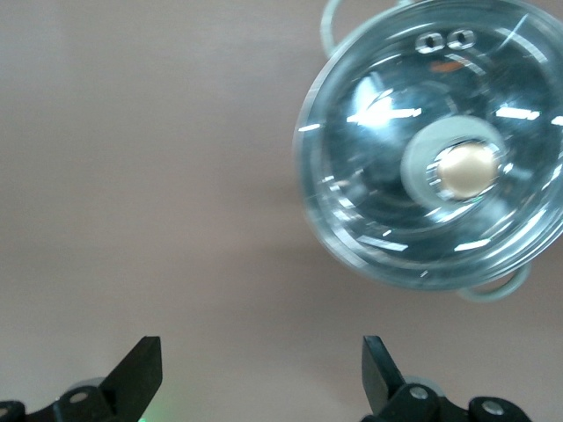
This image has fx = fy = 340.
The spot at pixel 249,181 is 0 millimeters above the table.
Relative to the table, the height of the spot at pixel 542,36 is 126 millimeters.
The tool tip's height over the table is 288 millimeters.
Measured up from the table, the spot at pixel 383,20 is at 142 millimeters.
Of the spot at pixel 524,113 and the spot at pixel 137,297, the spot at pixel 137,297 is lower.
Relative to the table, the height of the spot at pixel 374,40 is 135 millimeters.
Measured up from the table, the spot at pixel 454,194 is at 197 millimeters.
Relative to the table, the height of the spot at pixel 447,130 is 173 millimeters.
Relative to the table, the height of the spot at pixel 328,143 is 127 millimeters.
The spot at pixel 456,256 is 128 millimeters above the table.
